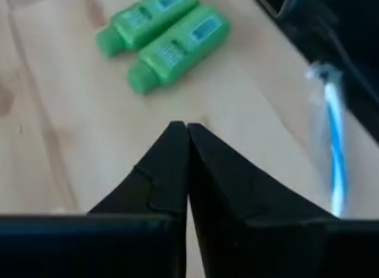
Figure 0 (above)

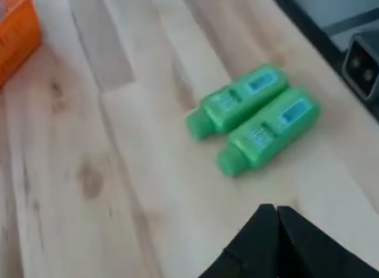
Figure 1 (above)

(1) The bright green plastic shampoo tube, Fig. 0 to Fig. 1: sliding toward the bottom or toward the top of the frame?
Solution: toward the bottom
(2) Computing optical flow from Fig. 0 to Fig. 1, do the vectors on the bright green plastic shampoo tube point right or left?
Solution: right
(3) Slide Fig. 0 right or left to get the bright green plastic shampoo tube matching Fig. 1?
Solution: right
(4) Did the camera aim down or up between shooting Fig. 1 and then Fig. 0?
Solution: down
